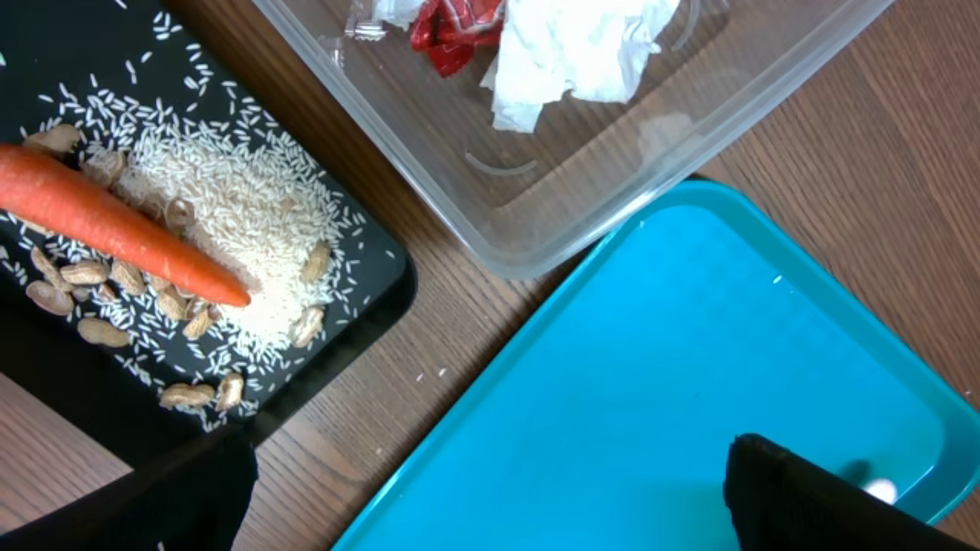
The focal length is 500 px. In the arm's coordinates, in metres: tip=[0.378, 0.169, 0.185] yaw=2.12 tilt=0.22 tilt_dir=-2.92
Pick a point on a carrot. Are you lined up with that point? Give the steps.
Carrot: at (49, 196)
Spot straight below the gripper: (466, 255)
Error right in the image ~ -0.192 m
Error up in the image ~ 0.035 m
Image right, in the arm's axes = (cos(yaw), sin(yaw)) = (cos(2.12), sin(2.12)) = (-0.522, 0.853)
Image up, in the arm's axes = (-sin(yaw), cos(yaw)) = (-0.853, -0.522)
Move = error right * image right + error up * image up = -0.192 * (-0.522, 0.853) + 0.035 * (-0.853, -0.522) = (0.070, -0.182) m
Goal = tip + move = (0.378, 0.169) + (0.070, -0.182) = (0.448, -0.013) m
Distance to move = sqrt(0.070**2 + (-0.182)**2) = 0.195 m
Lined up (within 0.02 m)? 0.195 >= 0.02, so no
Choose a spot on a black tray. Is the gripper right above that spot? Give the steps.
Black tray: at (69, 40)
Spot straight below the gripper: (466, 255)
Error right in the image ~ -0.190 m
Error up in the image ~ 0.107 m
Image right, in the arm's axes = (cos(yaw), sin(yaw)) = (cos(2.12), sin(2.12)) = (-0.522, 0.853)
Image up, in the arm's axes = (-sin(yaw), cos(yaw)) = (-0.853, -0.522)
Move = error right * image right + error up * image up = -0.190 * (-0.522, 0.853) + 0.107 * (-0.853, -0.522) = (0.008, -0.218) m
Goal = tip + move = (0.378, 0.169) + (0.008, -0.218) = (0.386, -0.049) m
Distance to move = sqrt(0.008**2 + (-0.218)**2) = 0.218 m
Lined up (within 0.02 m)? 0.218 >= 0.02, so no
